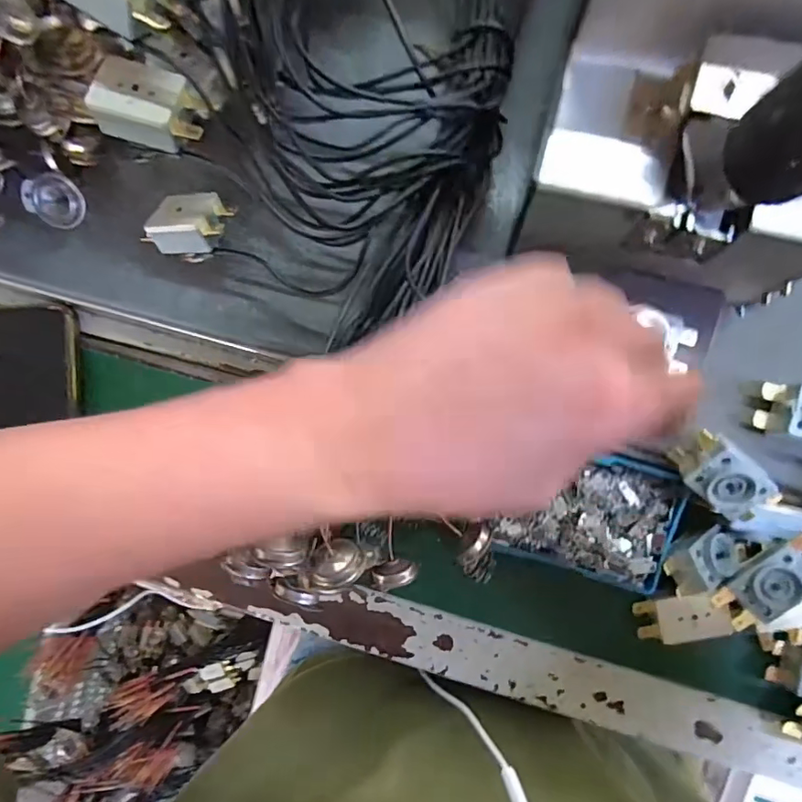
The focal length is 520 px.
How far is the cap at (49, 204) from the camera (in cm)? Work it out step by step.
Edge pixels: (21, 200), (85, 200)
Actual size ≈ 3.8 cm
Size in pixels = 85 − 21 = 64 px
Distance = focal length × actual size / size in pixels = 520 × 3.8 / 64 = 30.9 cm
